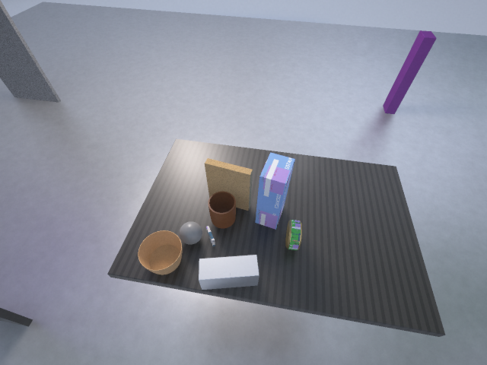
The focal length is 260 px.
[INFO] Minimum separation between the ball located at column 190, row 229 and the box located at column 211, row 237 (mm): 14 millimeters
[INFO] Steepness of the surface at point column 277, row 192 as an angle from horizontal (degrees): 90 degrees
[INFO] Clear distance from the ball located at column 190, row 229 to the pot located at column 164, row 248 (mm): 9 millimeters
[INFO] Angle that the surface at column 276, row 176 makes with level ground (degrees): 0 degrees
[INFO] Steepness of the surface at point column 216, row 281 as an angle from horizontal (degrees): 88 degrees
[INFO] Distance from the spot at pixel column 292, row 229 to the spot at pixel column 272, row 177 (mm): 169 millimeters
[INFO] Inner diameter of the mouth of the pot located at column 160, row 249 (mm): 112 millimeters
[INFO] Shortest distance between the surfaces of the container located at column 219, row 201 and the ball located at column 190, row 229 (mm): 43 millimeters
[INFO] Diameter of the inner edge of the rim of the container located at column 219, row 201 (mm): 75 millimeters
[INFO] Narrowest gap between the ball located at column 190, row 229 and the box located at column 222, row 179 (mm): 116 millimeters
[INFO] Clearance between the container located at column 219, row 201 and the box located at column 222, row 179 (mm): 10 millimeters
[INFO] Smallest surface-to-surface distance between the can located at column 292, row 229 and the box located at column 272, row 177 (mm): 29 millimeters
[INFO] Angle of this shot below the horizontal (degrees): 50 degrees
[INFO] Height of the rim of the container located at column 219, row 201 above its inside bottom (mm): 84 millimeters
